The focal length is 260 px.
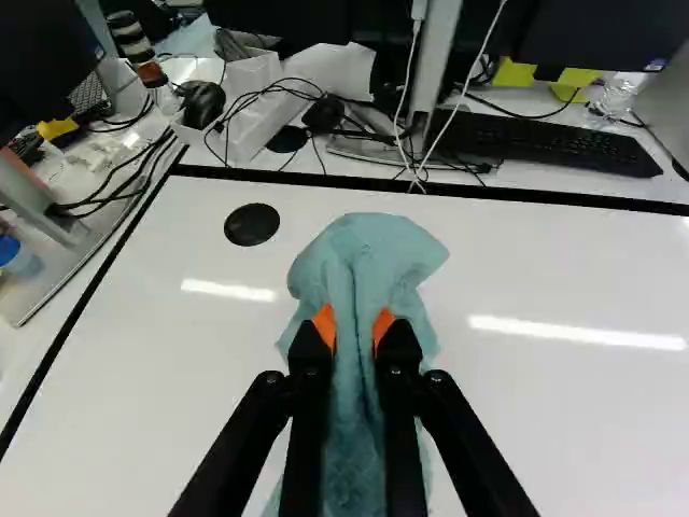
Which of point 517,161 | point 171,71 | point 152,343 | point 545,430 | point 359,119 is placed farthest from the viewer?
point 171,71

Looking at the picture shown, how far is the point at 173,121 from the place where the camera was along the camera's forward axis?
477mm

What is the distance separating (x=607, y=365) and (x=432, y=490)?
266mm

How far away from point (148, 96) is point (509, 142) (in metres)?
0.882

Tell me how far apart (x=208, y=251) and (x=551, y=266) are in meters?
0.521

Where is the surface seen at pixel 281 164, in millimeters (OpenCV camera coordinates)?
(-137, -197, 484)

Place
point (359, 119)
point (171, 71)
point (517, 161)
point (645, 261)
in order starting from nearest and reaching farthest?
point (645, 261) → point (517, 161) → point (359, 119) → point (171, 71)

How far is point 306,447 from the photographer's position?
0.092 meters

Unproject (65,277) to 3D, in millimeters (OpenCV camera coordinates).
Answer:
(-475, 14, 408)

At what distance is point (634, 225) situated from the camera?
425mm

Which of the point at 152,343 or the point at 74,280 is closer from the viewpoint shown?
the point at 152,343

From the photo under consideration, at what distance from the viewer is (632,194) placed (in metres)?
0.455

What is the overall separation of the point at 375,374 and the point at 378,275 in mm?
50

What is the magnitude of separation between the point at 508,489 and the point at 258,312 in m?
0.318

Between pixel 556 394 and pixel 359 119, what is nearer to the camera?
pixel 556 394

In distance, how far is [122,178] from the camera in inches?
20.33

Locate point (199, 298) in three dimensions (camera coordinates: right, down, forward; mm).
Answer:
(-213, 42, 353)

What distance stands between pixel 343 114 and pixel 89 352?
57.9cm

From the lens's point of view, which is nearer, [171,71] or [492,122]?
[492,122]

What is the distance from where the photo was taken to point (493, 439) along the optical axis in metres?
0.274

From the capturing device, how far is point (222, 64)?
2.471 ft

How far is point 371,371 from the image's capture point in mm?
121

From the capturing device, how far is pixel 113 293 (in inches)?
13.90
